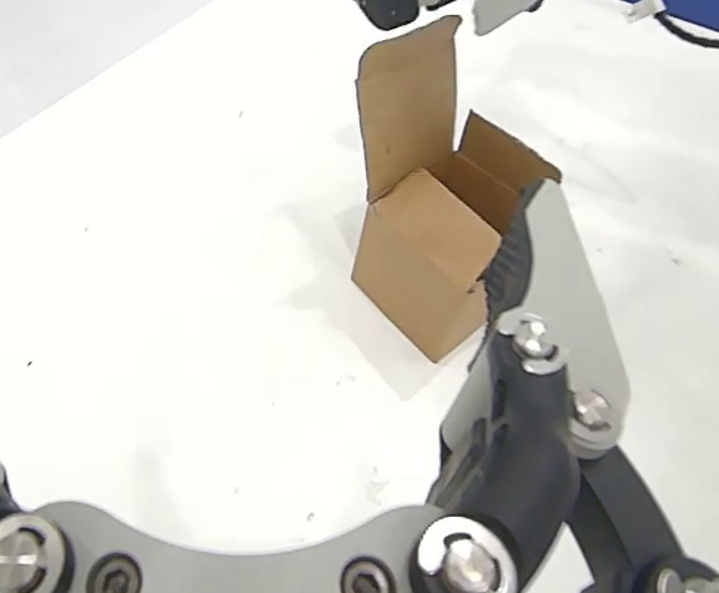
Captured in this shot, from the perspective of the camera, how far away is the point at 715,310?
46.7cm

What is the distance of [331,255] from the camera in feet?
1.459

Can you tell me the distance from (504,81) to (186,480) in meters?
0.462

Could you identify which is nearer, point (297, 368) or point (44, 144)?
point (297, 368)

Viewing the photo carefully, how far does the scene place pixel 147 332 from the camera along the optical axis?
38.6 cm

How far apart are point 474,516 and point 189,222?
1.300 feet

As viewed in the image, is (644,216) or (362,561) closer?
(362,561)

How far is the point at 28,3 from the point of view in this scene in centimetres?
165.0

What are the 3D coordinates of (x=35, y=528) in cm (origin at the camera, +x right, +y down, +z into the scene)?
(-3.4, 2.5, 6.4)

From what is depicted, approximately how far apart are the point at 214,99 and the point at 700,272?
0.408m

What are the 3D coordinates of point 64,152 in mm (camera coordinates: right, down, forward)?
(-246, -115, 460)

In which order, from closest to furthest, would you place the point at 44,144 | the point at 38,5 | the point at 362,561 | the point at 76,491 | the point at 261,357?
the point at 362,561 < the point at 76,491 < the point at 261,357 < the point at 44,144 < the point at 38,5

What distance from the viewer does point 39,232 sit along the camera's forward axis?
41.2 cm

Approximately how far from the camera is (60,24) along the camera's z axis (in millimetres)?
1605

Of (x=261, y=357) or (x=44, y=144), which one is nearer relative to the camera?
(x=261, y=357)

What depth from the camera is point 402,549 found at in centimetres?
7.1

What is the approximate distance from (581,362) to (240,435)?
29.3 cm

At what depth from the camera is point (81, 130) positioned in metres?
0.476

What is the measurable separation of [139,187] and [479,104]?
32.2 cm

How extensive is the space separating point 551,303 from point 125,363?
1.068 feet

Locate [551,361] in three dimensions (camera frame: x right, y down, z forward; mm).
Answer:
(26, 8, 93)

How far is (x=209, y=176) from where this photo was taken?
46.8 centimetres

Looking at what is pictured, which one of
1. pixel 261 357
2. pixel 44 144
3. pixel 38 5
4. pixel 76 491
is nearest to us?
pixel 76 491
